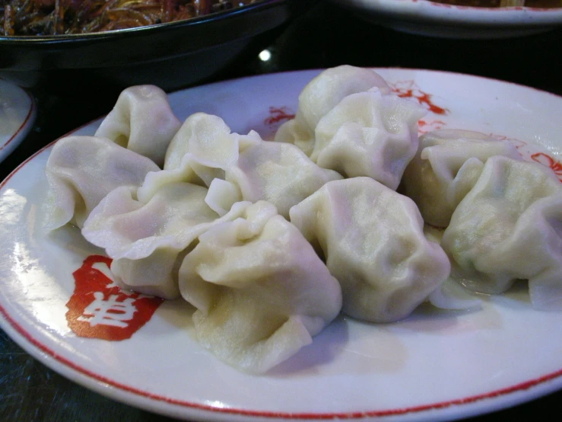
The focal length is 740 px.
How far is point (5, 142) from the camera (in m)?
0.353
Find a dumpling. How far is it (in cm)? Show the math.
Location: (257, 289)
Endpoints: (230, 222), (286, 358)
Apparent size = √((286 − 230)² + (358 − 222)²) = 147 px
True size ≈ 4.8 cm
Distance = focal length × true size ÷ apparent size = 740 × 4.8 ÷ 147 = 24.2 cm
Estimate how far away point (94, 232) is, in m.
0.263
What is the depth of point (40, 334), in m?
0.233
